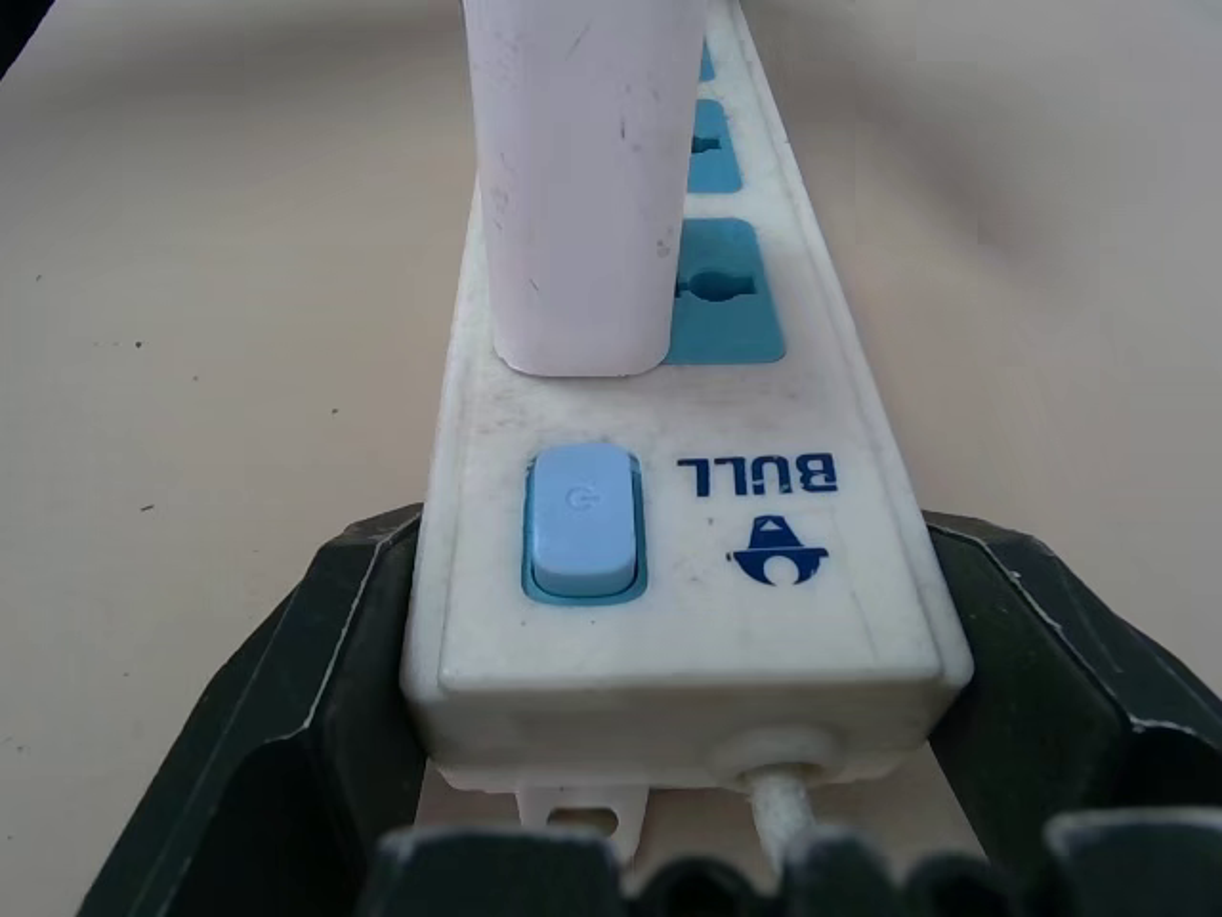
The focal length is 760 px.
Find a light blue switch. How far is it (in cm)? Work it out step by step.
Position in the image: (583, 522)
Edges: (528, 524), (635, 517)
Size in pixels = √((635 − 528)² + (524 − 517)²) = 107 px
Real size ≈ 1.1 cm
Distance = focal length × real size ÷ size in pixels = 760 × 1.1 ÷ 107 = 7.8 cm
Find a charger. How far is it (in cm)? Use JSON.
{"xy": [575, 172], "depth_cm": 7.5}
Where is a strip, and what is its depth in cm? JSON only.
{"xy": [802, 612], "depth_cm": 7.4}
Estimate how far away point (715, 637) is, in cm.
7.2
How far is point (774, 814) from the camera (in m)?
0.077
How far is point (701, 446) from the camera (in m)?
0.088
